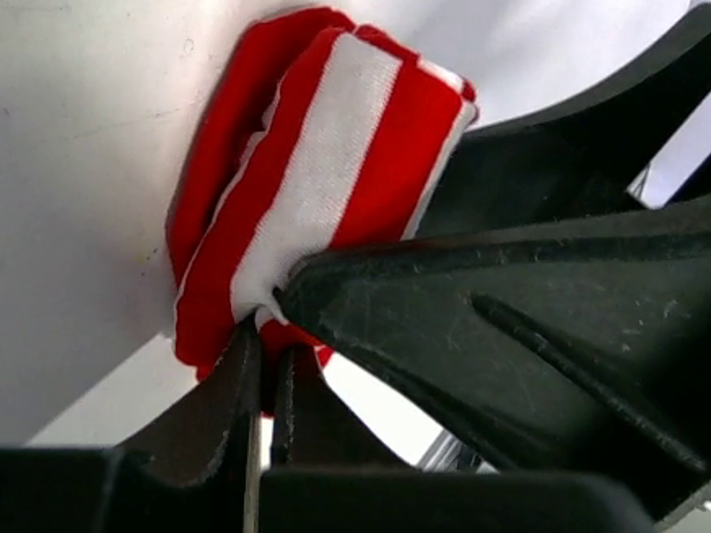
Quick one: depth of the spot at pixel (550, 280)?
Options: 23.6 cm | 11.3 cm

11.3 cm

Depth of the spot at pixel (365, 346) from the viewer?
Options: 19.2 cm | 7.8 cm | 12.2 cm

12.2 cm

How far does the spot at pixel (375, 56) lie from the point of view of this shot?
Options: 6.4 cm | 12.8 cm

12.8 cm

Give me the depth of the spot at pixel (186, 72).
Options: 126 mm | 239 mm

126 mm

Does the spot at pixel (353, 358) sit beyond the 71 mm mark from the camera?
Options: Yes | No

Yes

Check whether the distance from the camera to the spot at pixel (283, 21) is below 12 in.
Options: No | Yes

Yes

